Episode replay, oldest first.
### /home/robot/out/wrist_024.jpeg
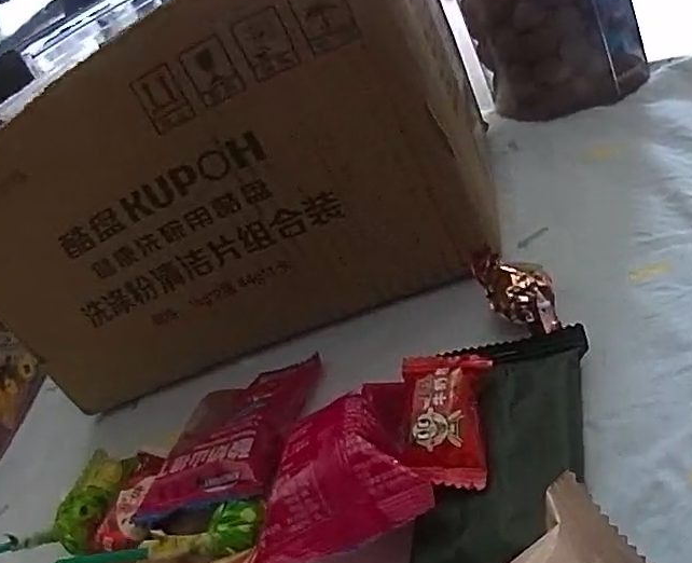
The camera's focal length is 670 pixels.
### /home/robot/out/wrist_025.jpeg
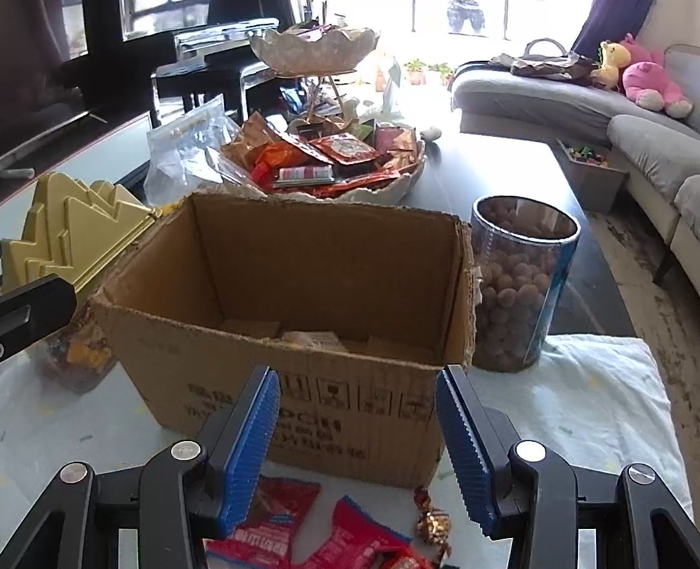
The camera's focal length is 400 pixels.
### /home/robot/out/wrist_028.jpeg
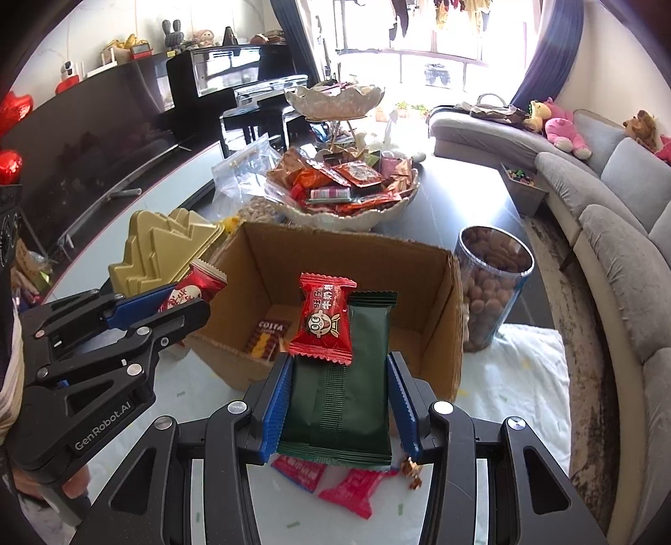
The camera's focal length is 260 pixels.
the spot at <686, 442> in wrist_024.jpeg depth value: 15.6 centimeters
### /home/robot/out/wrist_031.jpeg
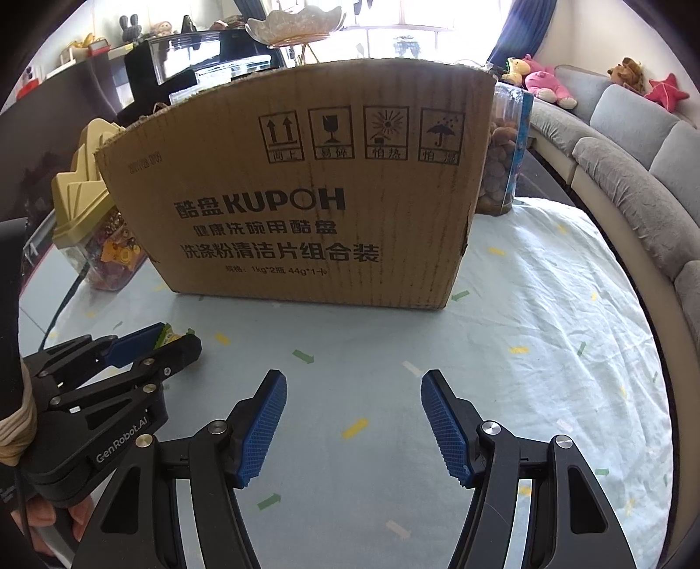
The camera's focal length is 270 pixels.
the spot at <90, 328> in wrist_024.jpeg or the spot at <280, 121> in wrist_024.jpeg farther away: the spot at <90, 328> in wrist_024.jpeg
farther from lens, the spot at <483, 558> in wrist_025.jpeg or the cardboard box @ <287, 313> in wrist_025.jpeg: the cardboard box @ <287, 313> in wrist_025.jpeg
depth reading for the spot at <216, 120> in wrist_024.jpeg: 23.2 centimeters
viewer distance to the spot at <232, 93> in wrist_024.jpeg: 22.5 centimeters
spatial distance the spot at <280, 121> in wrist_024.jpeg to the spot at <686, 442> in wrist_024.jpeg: 16.8 centimeters
